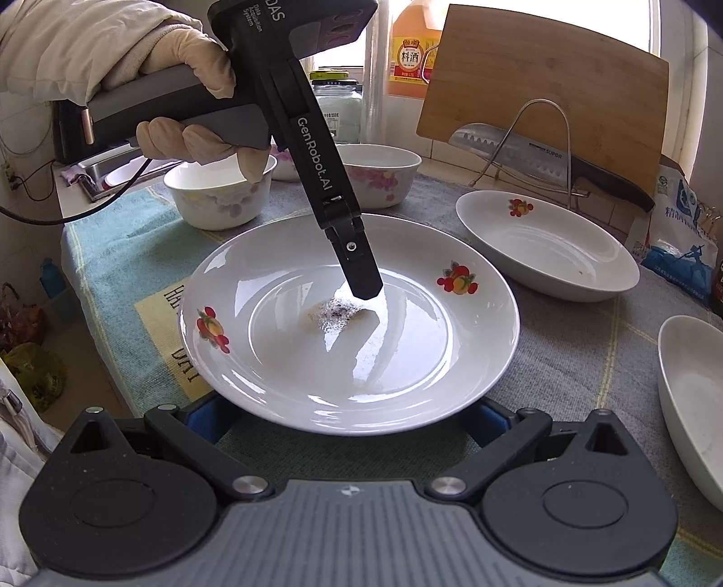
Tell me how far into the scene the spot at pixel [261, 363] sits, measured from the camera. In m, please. 0.152 meters
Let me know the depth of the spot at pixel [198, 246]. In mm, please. 273 millimeters
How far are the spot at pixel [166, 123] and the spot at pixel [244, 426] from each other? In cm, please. 17.2 centimeters
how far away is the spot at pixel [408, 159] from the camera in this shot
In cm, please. 34.1 centimeters
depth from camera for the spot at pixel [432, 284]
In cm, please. 19.7 centimeters
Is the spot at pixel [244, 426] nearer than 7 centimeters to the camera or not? no
